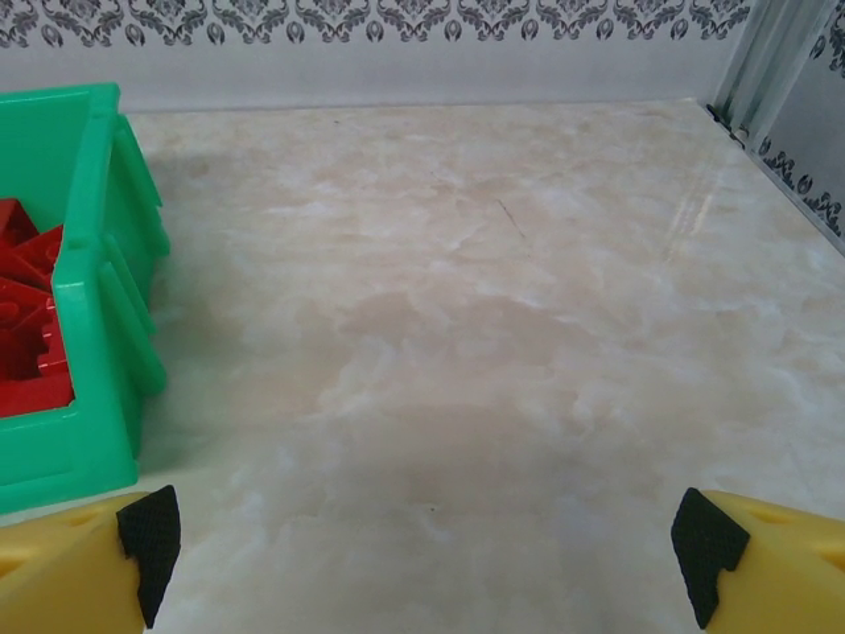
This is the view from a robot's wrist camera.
the green rectangular plastic bin seen at (50,461) left-right relation to gripper: left
the green rectangular plastic bin seen at (50,461) observed depth (inches): 6.3
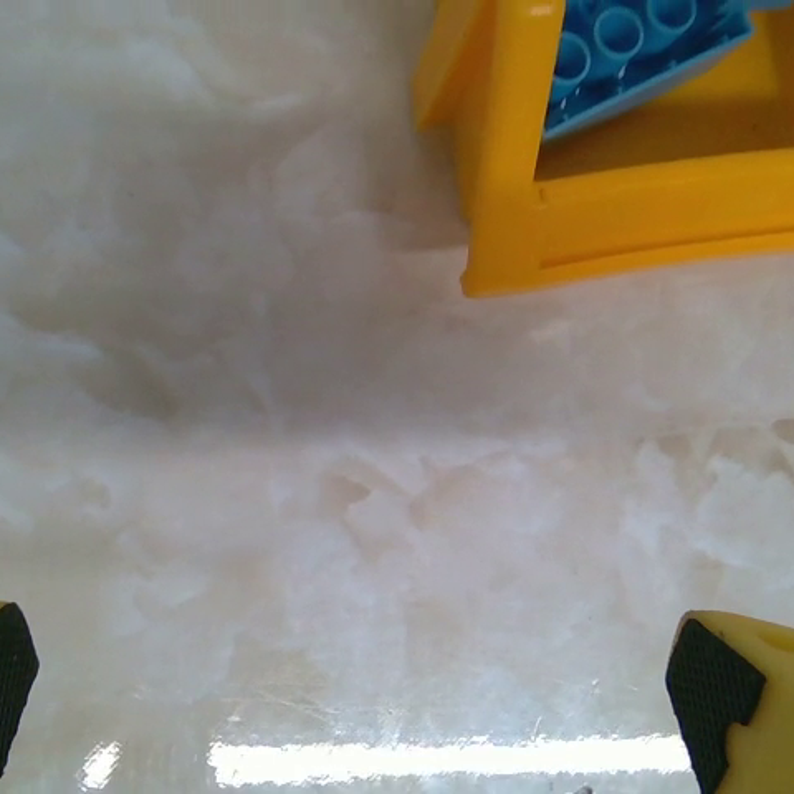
the orange bin seen at (756,157) left-right relation to gripper: right
the orange bin seen at (756,157) observed depth (inches): 5.7
